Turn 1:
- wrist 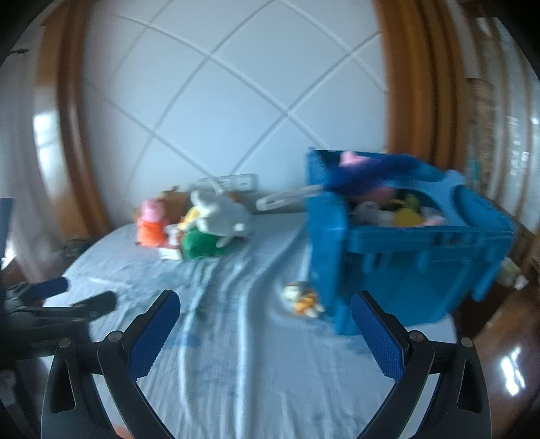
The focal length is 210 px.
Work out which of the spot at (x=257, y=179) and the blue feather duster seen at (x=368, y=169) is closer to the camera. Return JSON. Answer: {"result": "blue feather duster seen at (x=368, y=169)"}
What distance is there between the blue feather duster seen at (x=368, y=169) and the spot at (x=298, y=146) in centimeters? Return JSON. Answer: {"result_cm": 58.2}
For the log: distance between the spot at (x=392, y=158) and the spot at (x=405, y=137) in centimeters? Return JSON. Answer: {"result_cm": 55.4}
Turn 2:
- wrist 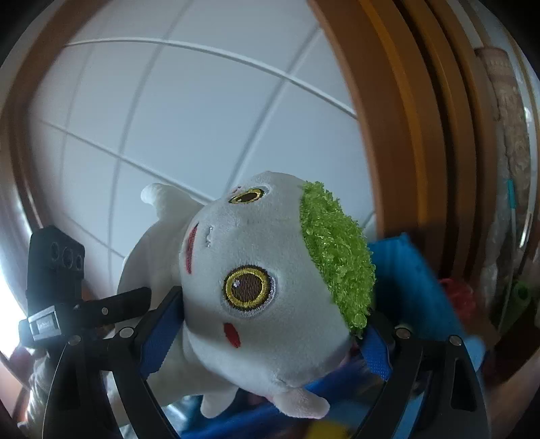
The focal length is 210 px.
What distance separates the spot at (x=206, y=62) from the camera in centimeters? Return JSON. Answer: {"result_cm": 43.4}
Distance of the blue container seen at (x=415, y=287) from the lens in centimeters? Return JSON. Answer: {"result_cm": 32.6}
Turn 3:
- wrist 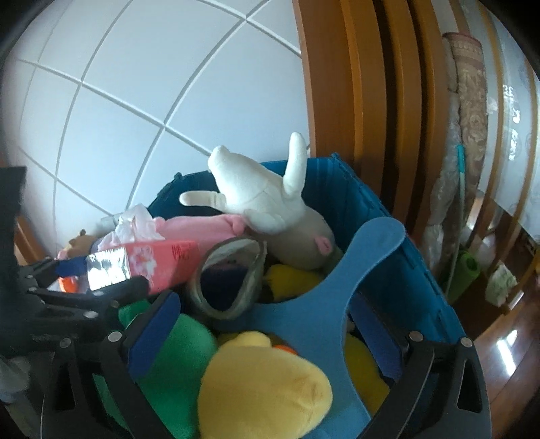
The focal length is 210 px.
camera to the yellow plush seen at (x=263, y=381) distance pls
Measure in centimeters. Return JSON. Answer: {"result_cm": 9.2}
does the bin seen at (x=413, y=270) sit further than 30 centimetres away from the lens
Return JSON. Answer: {"result": false}
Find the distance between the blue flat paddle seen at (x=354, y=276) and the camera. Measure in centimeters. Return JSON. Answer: {"result_cm": 17.8}
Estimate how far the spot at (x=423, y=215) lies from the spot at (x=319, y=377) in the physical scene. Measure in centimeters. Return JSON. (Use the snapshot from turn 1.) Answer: {"result_cm": 41.2}
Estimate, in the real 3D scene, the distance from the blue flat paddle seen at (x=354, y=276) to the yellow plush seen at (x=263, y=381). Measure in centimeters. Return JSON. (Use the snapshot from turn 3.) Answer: {"result_cm": 12.7}
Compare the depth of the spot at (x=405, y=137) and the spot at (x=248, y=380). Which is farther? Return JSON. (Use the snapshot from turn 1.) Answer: {"result": "spot at (x=405, y=137)"}
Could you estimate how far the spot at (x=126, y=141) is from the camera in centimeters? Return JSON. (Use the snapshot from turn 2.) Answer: {"result_cm": 54.7}
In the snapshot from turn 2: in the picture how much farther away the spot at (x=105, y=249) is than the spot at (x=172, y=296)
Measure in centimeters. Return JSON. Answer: {"result_cm": 66.1}
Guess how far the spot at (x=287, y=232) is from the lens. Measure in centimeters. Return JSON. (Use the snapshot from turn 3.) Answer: {"result_cm": 29.3}
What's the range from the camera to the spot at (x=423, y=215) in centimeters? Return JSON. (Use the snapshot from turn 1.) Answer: {"result_cm": 37.3}
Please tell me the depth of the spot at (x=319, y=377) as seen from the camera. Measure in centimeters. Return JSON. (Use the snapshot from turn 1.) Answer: {"result_cm": 32.7}
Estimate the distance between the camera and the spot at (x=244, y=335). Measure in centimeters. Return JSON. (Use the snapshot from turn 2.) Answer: {"result_cm": 7.9}
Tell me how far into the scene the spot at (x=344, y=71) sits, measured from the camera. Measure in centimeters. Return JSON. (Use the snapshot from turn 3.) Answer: {"result_cm": 39.2}
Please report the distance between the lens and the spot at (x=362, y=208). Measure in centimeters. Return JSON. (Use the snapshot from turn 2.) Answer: {"result_cm": 58.5}
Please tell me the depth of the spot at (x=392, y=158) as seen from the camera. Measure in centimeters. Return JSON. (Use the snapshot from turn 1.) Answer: {"result_cm": 33.0}
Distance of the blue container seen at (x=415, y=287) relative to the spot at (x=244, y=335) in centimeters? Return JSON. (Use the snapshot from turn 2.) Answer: {"result_cm": 40.0}
